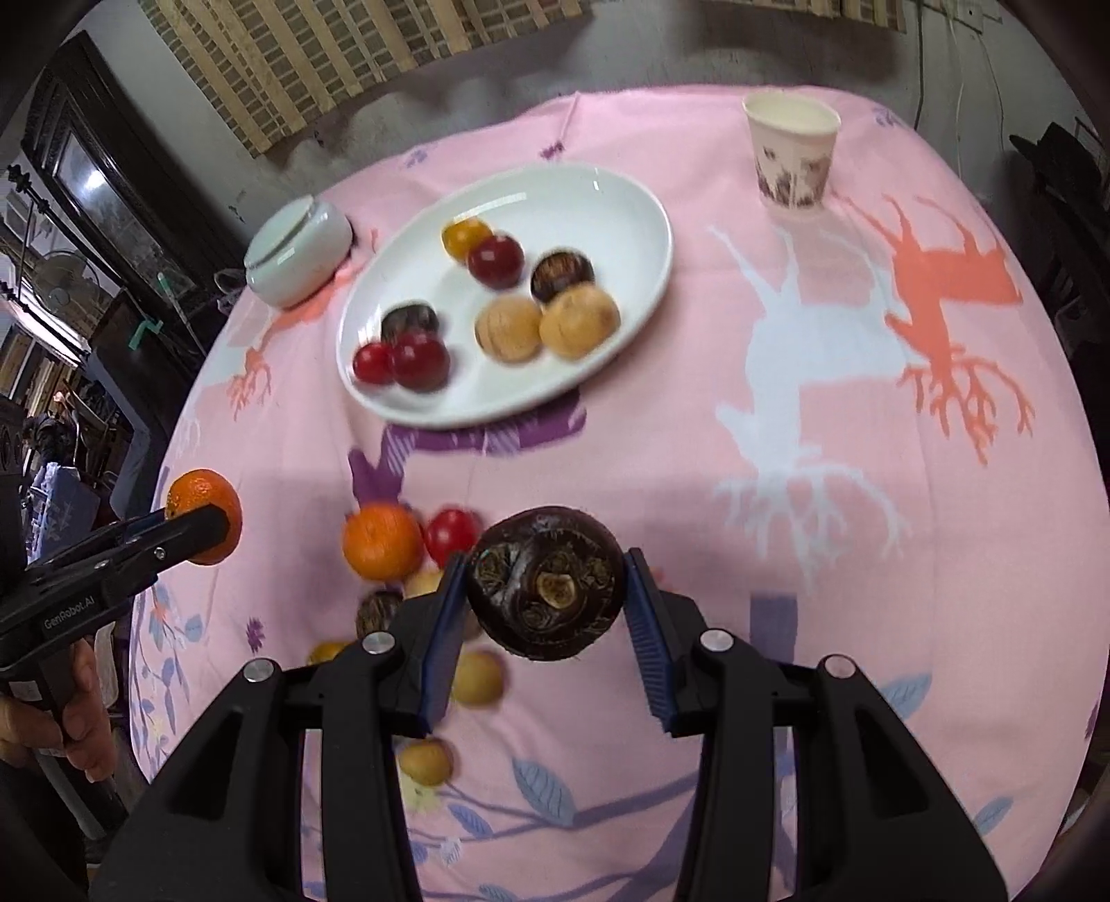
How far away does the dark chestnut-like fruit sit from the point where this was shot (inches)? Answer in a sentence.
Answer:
Looking through the camera, the dark chestnut-like fruit is about 4.1 inches away.
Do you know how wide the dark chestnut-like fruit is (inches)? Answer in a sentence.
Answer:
Width-wise, the dark chestnut-like fruit comes in at 1.7 inches.
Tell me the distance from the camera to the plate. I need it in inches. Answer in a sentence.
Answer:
From the lens, the plate is about 11.1 inches away.
